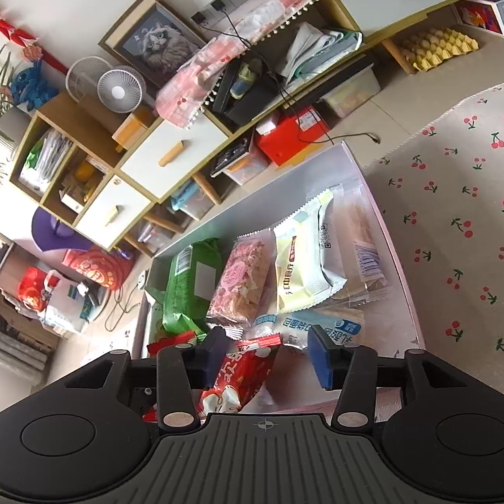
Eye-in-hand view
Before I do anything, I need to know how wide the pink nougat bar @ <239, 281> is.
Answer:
38 millimeters
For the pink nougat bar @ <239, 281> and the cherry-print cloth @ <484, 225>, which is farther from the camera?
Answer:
the pink nougat bar
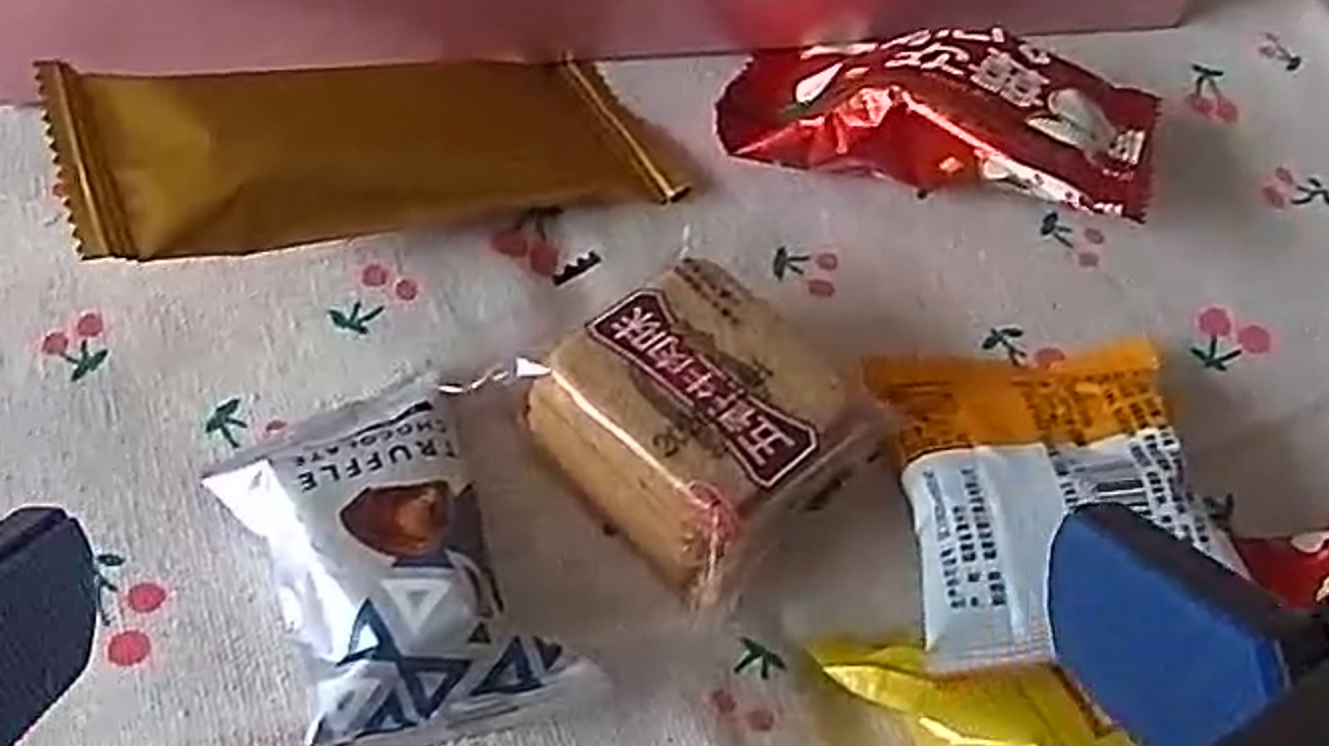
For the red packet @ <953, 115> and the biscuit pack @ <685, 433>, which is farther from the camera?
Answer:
the red packet
